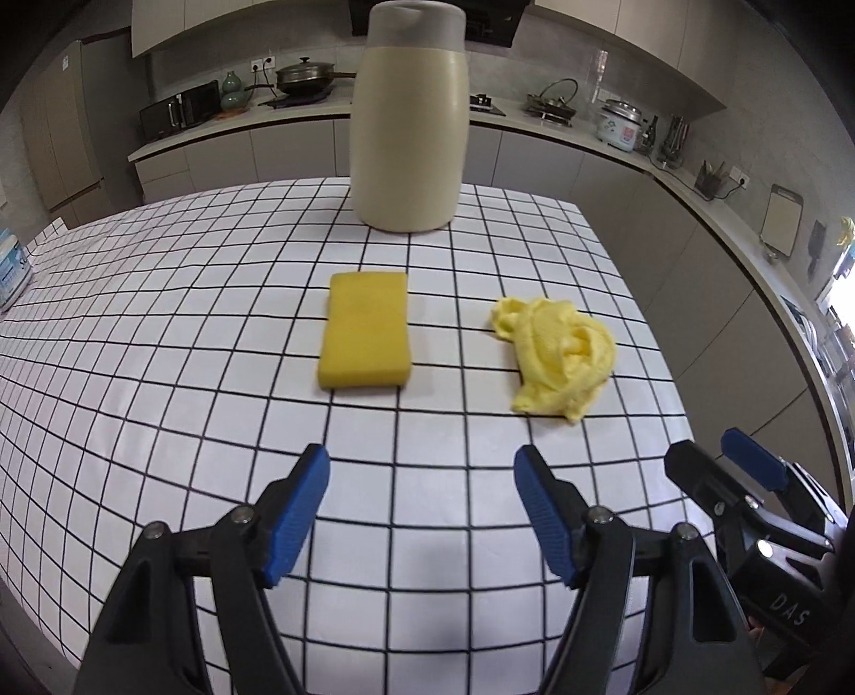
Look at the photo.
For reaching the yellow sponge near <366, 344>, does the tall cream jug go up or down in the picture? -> Down
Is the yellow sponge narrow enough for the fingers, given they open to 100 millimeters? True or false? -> True
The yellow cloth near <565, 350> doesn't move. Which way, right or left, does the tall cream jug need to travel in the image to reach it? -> Right
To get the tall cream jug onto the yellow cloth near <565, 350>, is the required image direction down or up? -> Down
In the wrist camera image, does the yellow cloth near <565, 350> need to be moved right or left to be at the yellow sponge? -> Left
